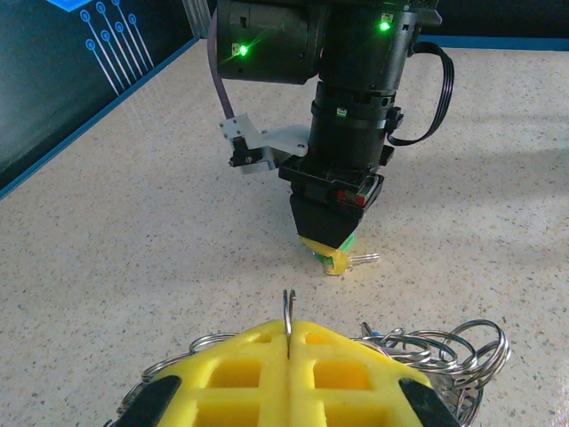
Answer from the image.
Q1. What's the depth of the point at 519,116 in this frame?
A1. 432 millimeters

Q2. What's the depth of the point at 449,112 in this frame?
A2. 457 millimeters

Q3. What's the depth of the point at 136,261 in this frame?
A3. 364 millimeters

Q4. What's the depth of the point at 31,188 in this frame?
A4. 479 millimeters

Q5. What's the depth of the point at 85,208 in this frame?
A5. 432 millimeters

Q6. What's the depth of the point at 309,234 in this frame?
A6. 292 millimeters

